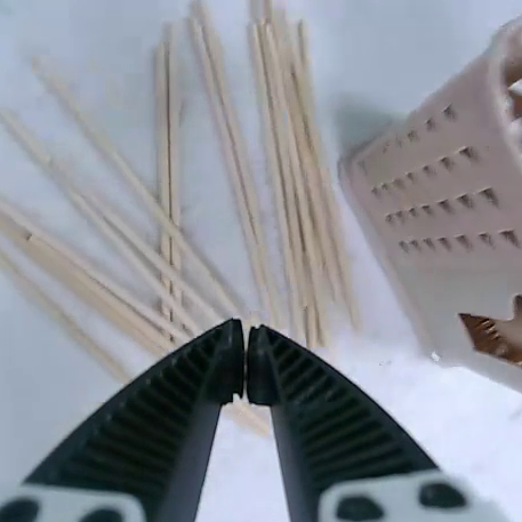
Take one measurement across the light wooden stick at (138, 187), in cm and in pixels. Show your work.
Actual size ≈ 17.1 cm
Edge pixels: (35, 59), (240, 315)
Size in pixels = √((240 − 35)² + (315 − 59)²) = 328 px
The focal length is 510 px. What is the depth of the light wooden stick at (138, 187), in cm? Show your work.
Depth = focal length × actual size ÷ size in pixels = 510 × 17.1 ÷ 328 = 26.6 cm
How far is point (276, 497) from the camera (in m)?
0.29
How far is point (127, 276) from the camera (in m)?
0.27
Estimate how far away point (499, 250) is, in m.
0.19
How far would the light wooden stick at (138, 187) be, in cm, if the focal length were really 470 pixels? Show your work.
Depth = focal length × actual size ÷ size in pixels = 470 × 17.1 ÷ 328 = 24.5 cm
